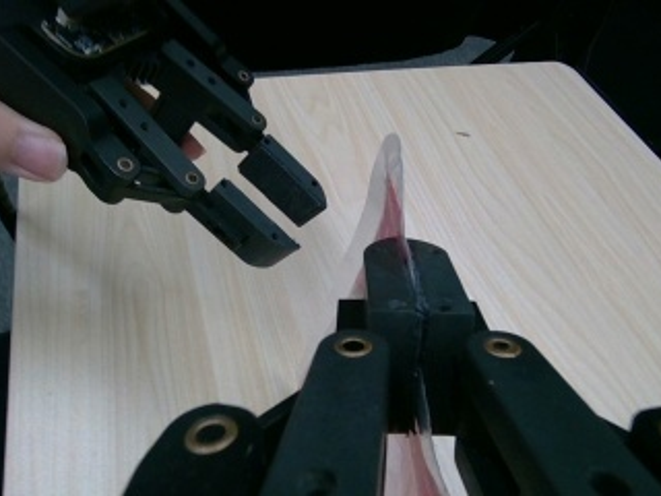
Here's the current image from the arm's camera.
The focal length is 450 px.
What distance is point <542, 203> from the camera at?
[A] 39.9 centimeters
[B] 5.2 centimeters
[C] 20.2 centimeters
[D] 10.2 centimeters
[A] 39.9 centimeters
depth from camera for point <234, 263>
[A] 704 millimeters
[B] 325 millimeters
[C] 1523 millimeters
[B] 325 millimeters
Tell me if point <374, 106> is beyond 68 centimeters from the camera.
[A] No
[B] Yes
[A] No
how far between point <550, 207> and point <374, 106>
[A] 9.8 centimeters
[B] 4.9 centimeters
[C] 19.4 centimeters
[C] 19.4 centimeters
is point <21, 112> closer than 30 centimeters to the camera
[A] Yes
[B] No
[A] Yes
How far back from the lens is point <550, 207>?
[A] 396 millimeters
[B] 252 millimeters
[A] 396 millimeters
